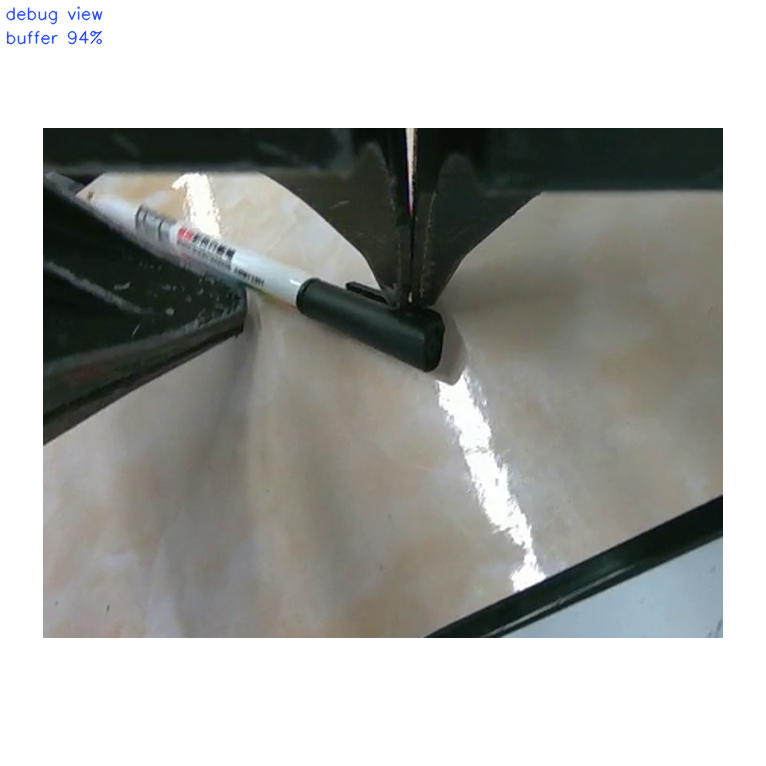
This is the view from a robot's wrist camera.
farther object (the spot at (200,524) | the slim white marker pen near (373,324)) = spot at (200,524)
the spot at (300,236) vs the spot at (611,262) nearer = spot at (611,262)
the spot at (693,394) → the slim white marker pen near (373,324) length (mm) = 73
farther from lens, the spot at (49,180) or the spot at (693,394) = spot at (49,180)
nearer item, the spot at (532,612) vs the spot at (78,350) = spot at (532,612)
